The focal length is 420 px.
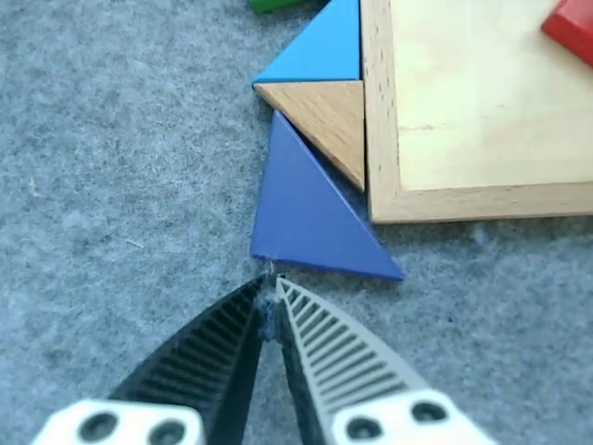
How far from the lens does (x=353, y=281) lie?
12.9cm

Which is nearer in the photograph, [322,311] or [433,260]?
[322,311]

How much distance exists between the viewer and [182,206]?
136 mm

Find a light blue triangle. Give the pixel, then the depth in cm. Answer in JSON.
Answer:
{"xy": [320, 51], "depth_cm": 12.8}

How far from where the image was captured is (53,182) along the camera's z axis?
139mm

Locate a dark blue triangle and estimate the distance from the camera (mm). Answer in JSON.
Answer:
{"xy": [300, 218], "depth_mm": 124}

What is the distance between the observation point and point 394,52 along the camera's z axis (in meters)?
0.13

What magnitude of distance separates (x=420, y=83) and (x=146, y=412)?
11.5 centimetres

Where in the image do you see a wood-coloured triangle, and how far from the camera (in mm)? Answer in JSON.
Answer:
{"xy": [329, 117], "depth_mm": 126}

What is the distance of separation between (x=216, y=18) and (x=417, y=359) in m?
0.13

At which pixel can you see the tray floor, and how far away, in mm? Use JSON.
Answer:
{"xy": [473, 92], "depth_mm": 130}

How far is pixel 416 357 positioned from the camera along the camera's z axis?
0.413ft

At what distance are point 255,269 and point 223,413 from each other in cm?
5.4

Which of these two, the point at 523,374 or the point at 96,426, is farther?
the point at 523,374

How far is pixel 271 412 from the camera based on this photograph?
0.419ft

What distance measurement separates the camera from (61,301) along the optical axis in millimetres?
136

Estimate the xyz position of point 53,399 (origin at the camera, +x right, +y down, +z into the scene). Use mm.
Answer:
(-77, 55, 133)

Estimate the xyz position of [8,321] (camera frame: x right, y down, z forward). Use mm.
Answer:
(-94, 32, 136)

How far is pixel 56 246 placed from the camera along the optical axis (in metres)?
0.14

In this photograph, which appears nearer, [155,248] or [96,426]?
[96,426]

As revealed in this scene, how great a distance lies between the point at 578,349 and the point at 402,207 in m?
0.07
